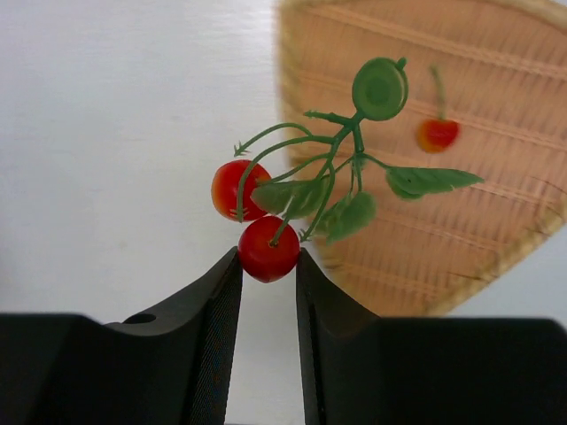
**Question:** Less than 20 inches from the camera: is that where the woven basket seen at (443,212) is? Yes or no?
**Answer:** yes

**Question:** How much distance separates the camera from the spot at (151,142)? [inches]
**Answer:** Its depth is about 10 inches.

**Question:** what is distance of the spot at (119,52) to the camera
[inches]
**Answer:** The spot at (119,52) sits about 9 inches away.

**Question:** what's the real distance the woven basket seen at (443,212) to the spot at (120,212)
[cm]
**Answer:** Estimated: 25 centimetres.

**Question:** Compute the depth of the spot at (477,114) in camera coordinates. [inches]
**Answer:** Estimated at 8 inches.

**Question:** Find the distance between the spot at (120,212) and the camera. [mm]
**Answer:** I'd estimate 281 millimetres.

